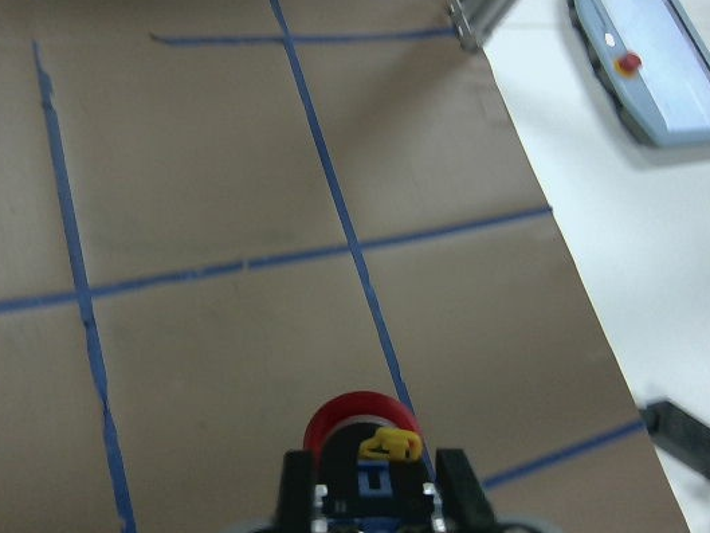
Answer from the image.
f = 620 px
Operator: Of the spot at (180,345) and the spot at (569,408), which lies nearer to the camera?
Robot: That's the spot at (180,345).
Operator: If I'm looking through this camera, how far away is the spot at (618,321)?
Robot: That's 74.7cm.
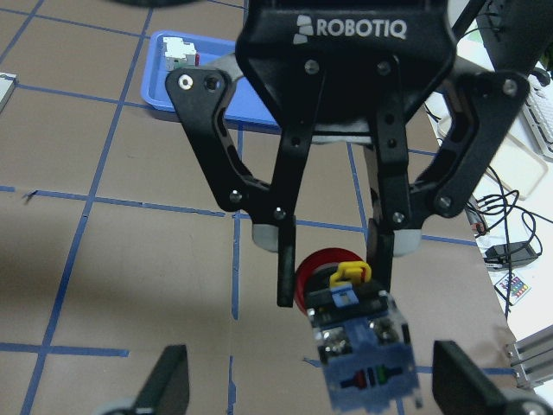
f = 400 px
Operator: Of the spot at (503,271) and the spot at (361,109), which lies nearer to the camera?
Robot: That's the spot at (361,109).
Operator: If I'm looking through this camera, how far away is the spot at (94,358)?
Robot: That's 51.1cm.
